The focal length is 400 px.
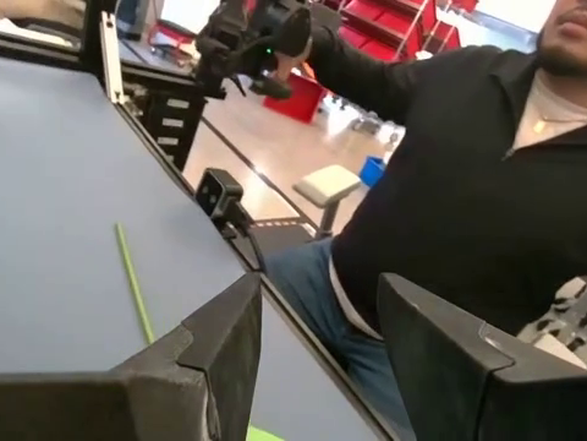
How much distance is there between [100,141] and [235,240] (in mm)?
234

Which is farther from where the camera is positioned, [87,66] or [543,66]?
[87,66]

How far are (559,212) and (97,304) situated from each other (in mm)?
477

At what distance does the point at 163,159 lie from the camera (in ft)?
1.720

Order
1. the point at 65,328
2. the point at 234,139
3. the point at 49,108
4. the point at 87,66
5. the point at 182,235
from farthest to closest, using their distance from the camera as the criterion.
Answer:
the point at 234,139 > the point at 87,66 > the point at 49,108 > the point at 182,235 > the point at 65,328

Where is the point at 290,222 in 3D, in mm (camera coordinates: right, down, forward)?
(-21, 12, 2481)

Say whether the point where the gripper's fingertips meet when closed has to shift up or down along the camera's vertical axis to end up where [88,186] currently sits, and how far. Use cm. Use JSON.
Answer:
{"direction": "up", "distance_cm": 5.5}

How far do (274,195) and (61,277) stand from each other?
2.430m

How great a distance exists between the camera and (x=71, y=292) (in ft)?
0.953

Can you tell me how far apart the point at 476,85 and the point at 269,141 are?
312.8 centimetres

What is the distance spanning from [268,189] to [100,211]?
2.375 meters

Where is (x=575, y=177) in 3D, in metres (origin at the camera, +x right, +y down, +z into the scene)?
(0.312, -0.048, 0.442)

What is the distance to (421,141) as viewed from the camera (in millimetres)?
542

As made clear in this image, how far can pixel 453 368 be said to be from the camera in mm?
68

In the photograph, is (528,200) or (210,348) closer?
(210,348)

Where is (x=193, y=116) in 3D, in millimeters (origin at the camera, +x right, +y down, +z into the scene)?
(-217, -224, 856)

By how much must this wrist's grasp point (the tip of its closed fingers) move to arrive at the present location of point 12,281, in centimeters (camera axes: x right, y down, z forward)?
(-20.9, 2.3, 16.7)

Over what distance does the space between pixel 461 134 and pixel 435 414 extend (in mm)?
494

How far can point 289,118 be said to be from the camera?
4.478 m

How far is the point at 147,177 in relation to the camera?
472 mm

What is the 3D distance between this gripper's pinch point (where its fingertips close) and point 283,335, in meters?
0.245

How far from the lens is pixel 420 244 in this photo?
52.8 cm

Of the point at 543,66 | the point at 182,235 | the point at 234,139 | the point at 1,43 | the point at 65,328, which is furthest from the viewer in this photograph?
the point at 234,139

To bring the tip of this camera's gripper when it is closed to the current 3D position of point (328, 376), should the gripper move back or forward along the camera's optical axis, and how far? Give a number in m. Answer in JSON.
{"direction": "forward", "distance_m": 0.211}

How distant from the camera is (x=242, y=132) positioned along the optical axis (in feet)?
11.384

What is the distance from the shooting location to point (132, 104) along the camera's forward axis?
2.514ft

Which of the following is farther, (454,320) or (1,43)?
(1,43)
